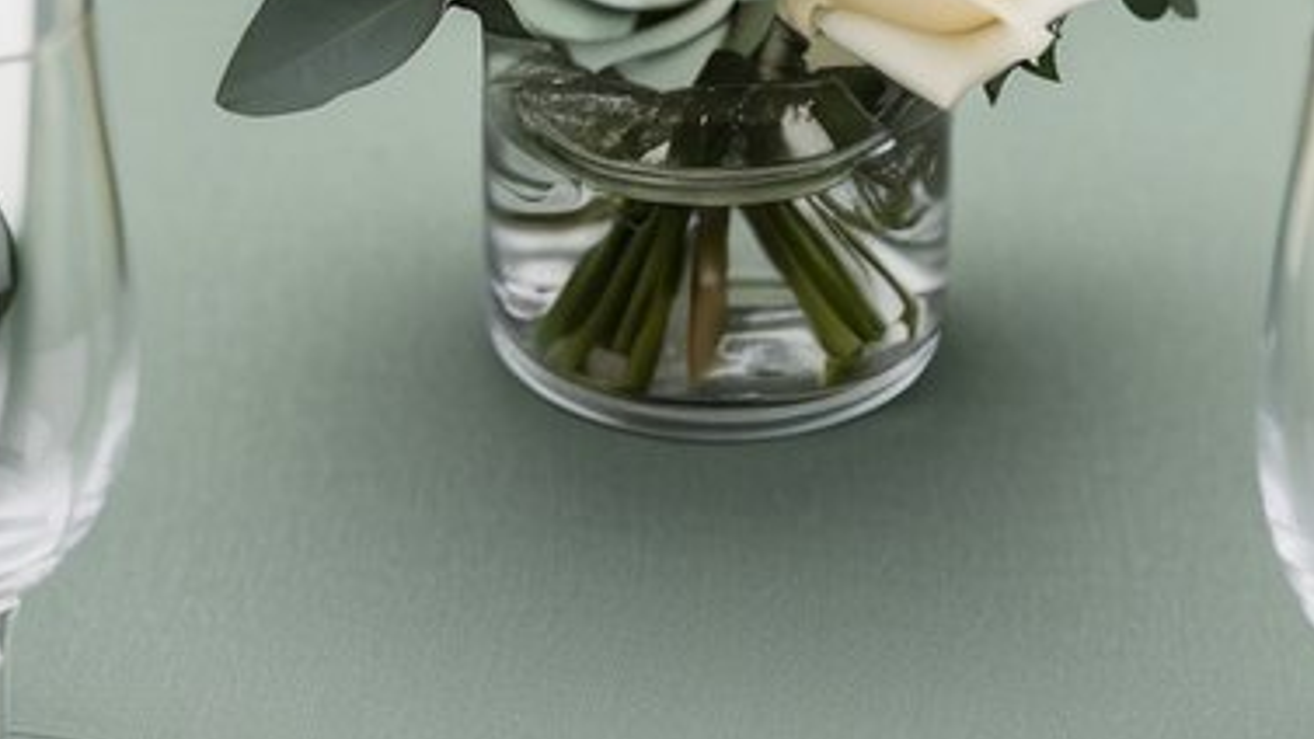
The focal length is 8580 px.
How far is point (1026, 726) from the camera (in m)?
1.892
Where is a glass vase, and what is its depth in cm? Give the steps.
Location: (712, 242)
Edges: (482, 214), (946, 273)
Span in the image = √((946 − 482)² + (273 − 214)²) = 468 px
Real span ≈ 10.6 cm
Depth = focal length × real span ÷ span in the image = 8580 × 10.6 ÷ 468 = 194.3 cm
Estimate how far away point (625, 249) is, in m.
1.960
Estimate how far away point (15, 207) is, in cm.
175.3
